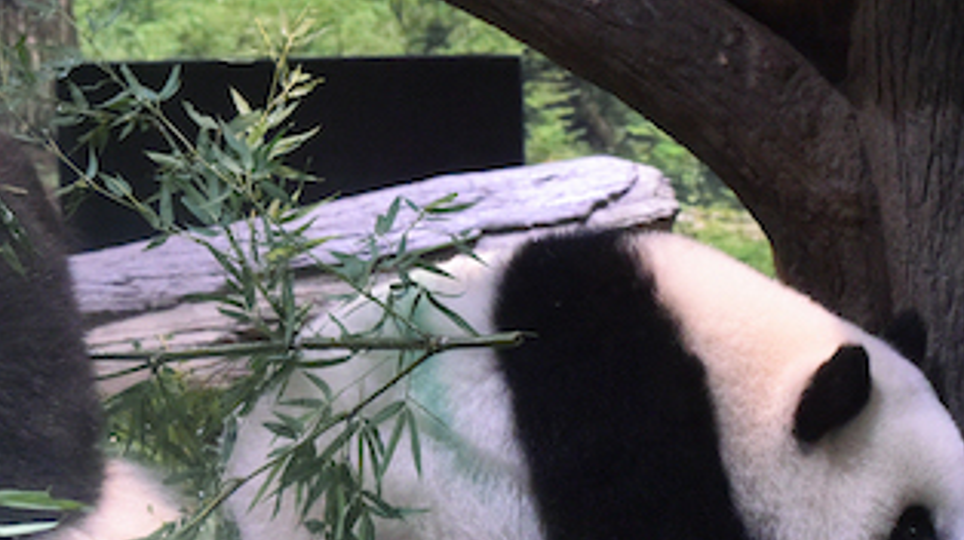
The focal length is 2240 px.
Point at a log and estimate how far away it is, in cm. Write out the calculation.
Pixel: (397, 219)
Endpoints: (90, 317), (661, 176)
Span in the image = √((661 − 90)² + (317 − 176)²) = 588 px
True span ≈ 70.2 cm
Depth = focal length × true span ÷ span in the image = 2240 × 70.2 ÷ 588 = 267.4 cm
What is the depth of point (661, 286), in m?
2.112
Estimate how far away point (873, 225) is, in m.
2.289
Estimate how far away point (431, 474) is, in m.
2.022
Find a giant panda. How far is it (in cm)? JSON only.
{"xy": [624, 452], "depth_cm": 205.3}
